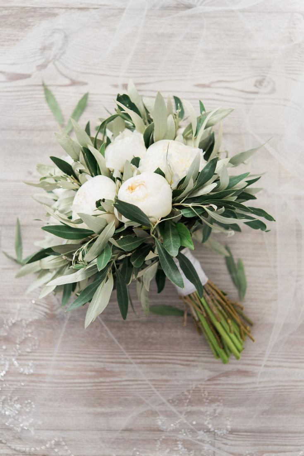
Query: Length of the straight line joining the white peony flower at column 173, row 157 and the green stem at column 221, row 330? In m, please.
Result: 0.327 m
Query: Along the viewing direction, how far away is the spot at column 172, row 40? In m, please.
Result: 0.891 m
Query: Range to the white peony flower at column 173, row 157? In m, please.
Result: 0.660 m
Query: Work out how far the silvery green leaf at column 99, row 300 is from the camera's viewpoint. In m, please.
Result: 0.673 m
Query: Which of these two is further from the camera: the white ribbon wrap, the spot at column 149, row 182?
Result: The white ribbon wrap
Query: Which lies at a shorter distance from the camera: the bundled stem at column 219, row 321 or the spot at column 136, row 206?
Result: The spot at column 136, row 206
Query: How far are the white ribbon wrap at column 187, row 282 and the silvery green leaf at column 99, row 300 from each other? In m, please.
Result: 0.190 m
